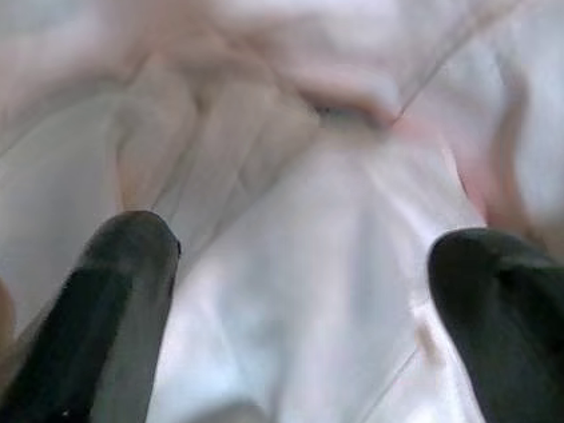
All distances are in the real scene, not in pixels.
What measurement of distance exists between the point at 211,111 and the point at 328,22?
70 millimetres

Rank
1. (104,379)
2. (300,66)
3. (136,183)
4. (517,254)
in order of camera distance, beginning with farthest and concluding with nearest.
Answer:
(300,66) > (136,183) > (517,254) > (104,379)

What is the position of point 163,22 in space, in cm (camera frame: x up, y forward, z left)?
(7.8, 21.8, 4.9)

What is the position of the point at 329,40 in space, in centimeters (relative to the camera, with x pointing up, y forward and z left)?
(8.0, 25.3, -2.2)

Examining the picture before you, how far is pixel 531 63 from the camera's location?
231 mm

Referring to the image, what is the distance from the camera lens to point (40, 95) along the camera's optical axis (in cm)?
20.5

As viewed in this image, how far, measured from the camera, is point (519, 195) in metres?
0.272

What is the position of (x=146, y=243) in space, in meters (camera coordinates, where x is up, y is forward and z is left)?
(-0.005, 0.086, 0.022)

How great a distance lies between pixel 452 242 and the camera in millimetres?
97

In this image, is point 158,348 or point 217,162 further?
point 217,162

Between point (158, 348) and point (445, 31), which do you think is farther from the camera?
point (445, 31)

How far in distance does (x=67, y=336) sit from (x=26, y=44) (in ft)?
0.535

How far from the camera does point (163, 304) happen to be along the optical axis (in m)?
0.092

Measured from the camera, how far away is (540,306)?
0.232ft

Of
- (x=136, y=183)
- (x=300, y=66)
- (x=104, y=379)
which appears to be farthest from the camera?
(x=300, y=66)

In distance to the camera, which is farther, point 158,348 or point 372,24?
point 372,24

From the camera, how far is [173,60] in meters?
0.232

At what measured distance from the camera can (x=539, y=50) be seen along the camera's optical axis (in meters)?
0.225

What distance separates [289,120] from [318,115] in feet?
0.122

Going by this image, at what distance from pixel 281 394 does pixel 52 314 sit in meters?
0.091

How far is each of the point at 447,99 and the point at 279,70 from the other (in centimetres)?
8.4

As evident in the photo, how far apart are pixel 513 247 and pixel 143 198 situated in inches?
5.25

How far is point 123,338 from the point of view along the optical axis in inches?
2.59
